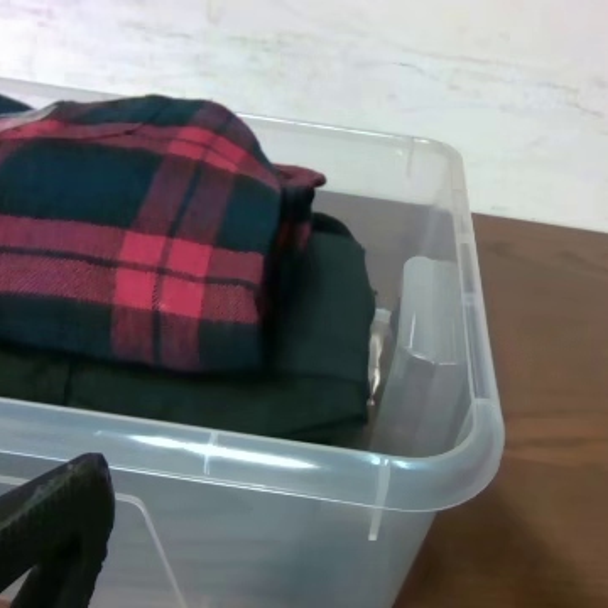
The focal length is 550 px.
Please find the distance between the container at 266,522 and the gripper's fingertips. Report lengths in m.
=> 0.082 metres
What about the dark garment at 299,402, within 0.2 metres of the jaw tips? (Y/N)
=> Y
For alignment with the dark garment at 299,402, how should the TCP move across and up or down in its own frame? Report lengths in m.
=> 0.032 metres to the left, 0.048 metres down
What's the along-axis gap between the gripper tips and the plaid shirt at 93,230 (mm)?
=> 106 millimetres
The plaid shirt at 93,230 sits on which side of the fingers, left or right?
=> left
